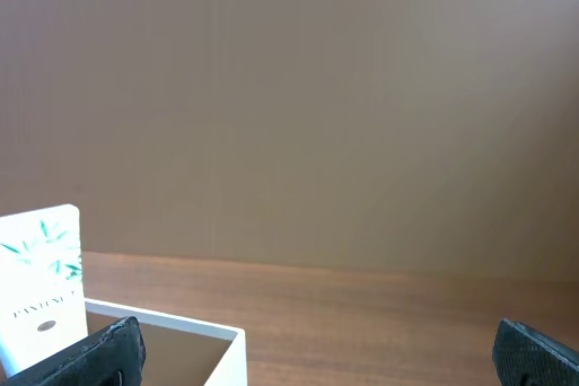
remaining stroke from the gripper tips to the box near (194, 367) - 175 mm
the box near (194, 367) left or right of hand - Left
